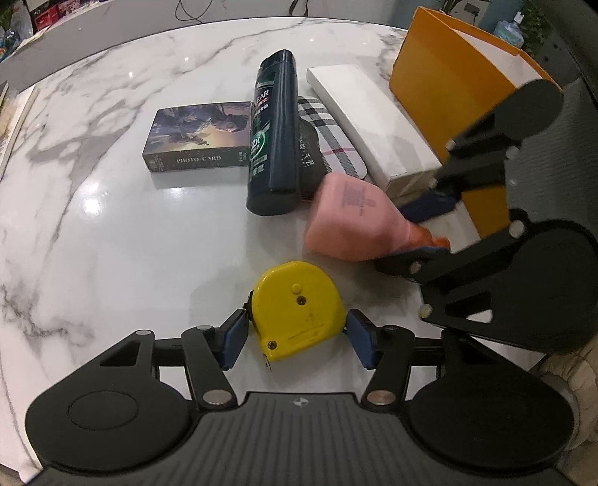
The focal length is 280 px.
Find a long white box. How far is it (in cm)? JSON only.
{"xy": [373, 123], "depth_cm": 20.4}
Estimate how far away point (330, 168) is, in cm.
18.8
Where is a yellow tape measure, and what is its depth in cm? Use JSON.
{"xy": [296, 308], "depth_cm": 14.1}
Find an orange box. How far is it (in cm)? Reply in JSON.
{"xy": [448, 86], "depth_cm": 19.1}
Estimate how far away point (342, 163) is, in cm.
19.1
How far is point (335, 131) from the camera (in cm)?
20.4
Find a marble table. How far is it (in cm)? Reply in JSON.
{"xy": [111, 224], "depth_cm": 17.5}
